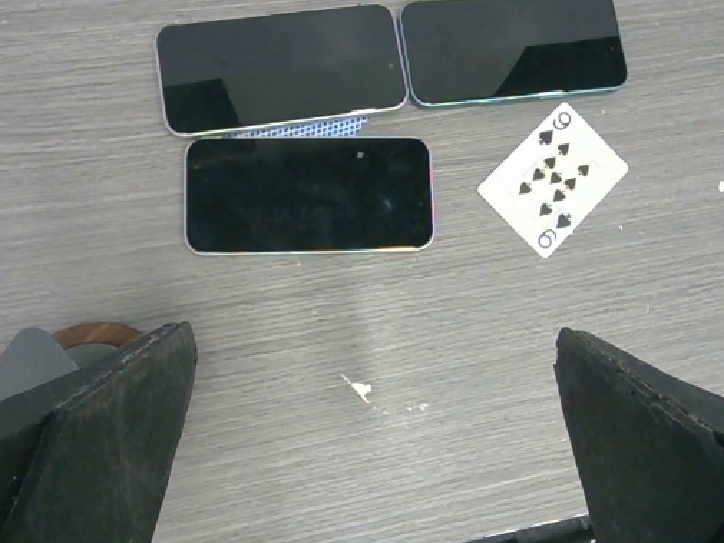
Starting from the middle of the photo, should the arm slide left or right to touch the card at (559, 172)?
right

If the card at (559, 172) and the phone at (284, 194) were packed in a box in reverse order from how the photo shows them, which side would the phone be on, left or right?
right

